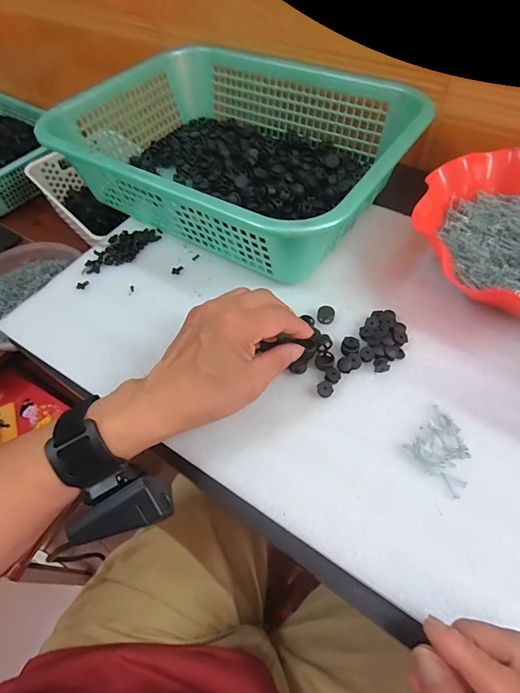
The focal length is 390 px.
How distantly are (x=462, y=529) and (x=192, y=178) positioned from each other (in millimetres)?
484

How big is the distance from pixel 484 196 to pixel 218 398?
0.38m

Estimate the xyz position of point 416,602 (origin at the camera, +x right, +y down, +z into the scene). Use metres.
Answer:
(0.103, 0.169, 0.255)

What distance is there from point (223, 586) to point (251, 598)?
0.04 m

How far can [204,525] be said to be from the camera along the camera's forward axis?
41.5 centimetres

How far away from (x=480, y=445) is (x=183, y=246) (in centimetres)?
36.6

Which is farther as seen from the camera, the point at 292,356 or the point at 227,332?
the point at 292,356

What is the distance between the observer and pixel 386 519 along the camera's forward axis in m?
0.29

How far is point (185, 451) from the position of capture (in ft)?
1.08

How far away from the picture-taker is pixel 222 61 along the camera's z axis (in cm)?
54.9

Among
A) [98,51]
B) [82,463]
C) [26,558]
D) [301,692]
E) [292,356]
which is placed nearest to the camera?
[82,463]

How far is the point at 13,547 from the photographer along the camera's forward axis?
266 mm

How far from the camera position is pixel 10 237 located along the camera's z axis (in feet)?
2.79

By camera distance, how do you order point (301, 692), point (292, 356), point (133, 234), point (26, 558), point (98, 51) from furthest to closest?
point (98, 51), point (26, 558), point (133, 234), point (301, 692), point (292, 356)

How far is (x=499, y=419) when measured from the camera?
322 millimetres

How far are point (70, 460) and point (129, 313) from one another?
20.0cm

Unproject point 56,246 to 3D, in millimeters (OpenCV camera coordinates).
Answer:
(-412, -202, 782)

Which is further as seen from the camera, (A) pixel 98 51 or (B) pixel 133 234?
(A) pixel 98 51

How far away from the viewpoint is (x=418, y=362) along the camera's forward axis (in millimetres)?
356

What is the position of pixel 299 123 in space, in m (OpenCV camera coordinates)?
(0.056, -0.316, 0.548)

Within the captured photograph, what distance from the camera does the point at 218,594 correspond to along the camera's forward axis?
0.39 metres

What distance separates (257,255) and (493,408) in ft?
0.84

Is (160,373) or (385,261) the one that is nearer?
(160,373)
